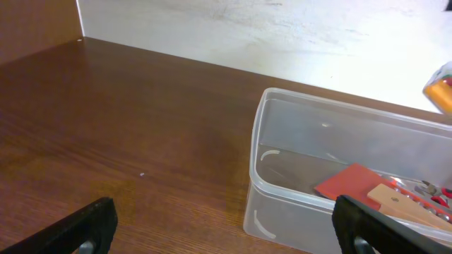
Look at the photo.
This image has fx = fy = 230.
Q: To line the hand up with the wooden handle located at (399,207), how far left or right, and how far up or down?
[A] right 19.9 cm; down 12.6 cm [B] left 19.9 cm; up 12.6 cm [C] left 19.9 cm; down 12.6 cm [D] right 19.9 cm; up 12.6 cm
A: A
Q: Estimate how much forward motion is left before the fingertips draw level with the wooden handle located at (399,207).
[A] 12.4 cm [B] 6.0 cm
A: A
